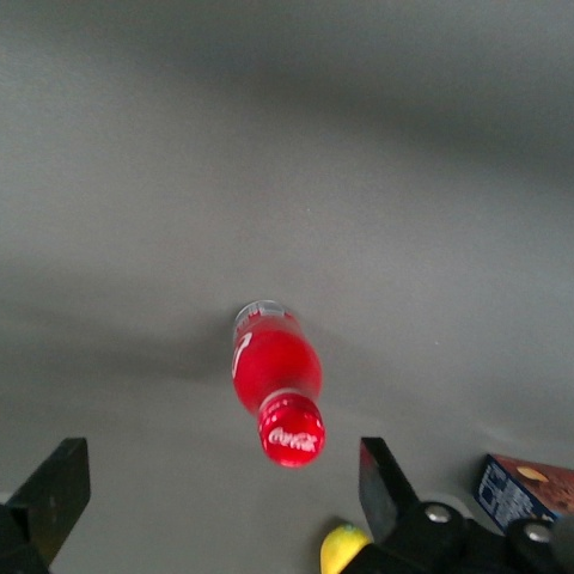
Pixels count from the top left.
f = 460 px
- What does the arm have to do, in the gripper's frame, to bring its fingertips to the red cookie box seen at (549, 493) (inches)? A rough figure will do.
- Measured from the fingertips in the gripper frame, the red cookie box seen at (549, 493) lies 9 inches to the right, 5 inches down and 7 inches forward.
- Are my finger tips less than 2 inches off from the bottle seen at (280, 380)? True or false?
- False
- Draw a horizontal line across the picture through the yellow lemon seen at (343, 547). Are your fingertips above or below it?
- The fingertips appear above the yellow lemon seen at (343, 547) in the picture.
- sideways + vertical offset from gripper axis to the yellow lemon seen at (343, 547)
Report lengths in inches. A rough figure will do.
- To point right at the yellow lemon seen at (343, 547), I need to shift 3 inches to the right and 7 inches down.
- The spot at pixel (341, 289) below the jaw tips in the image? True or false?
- False.
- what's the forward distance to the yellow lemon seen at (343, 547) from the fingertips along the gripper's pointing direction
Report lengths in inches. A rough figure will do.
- The approach depth from the fingertips to the yellow lemon seen at (343, 547) is about 7 inches.
